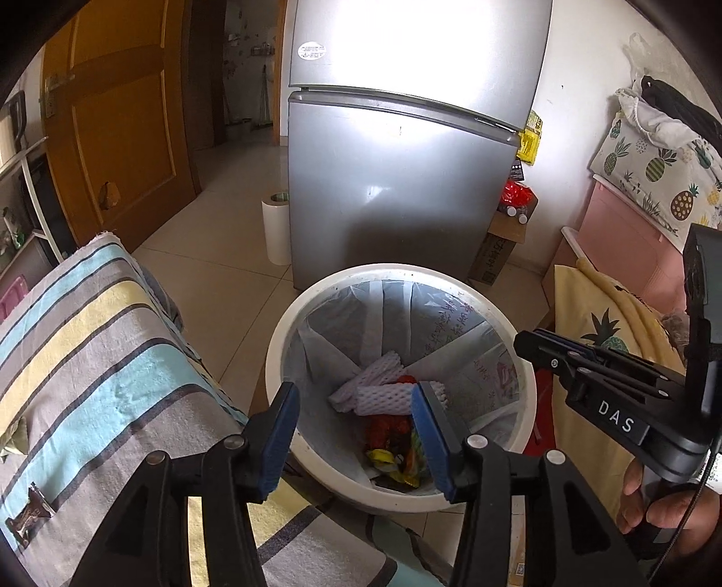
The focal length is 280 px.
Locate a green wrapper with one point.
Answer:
(11, 436)

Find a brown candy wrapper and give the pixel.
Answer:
(30, 515)

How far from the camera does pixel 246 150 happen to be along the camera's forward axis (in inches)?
77.42

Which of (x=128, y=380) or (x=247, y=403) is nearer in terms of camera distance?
(x=128, y=380)

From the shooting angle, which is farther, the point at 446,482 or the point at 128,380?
the point at 128,380

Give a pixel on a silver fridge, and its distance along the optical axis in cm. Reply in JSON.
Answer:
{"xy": [406, 158], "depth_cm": 47.5}

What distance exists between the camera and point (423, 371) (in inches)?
14.13

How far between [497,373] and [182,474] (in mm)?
286

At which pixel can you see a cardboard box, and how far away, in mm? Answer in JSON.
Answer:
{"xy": [501, 246], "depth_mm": 892}

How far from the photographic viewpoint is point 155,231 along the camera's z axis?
42.49 inches

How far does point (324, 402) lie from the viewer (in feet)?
1.096

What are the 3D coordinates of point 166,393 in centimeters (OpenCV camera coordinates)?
(-11.8, 4.8, 13.7)

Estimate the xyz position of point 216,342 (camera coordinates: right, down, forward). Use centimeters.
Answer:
(-41.8, 7.8, 74.1)

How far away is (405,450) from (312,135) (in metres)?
0.591

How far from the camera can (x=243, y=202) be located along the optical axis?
1.297m

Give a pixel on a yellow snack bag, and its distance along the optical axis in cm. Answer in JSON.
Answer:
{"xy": [397, 463], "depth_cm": 29.6}

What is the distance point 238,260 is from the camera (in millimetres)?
979

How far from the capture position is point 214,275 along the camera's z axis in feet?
3.015

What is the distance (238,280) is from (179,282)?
0.249m

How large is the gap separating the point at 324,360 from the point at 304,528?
0.214 metres

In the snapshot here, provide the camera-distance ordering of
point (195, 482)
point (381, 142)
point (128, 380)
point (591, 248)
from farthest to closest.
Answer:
point (591, 248)
point (381, 142)
point (128, 380)
point (195, 482)

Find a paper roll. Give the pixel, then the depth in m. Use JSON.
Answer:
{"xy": [278, 230], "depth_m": 0.867}

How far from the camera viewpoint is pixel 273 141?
2.041 metres
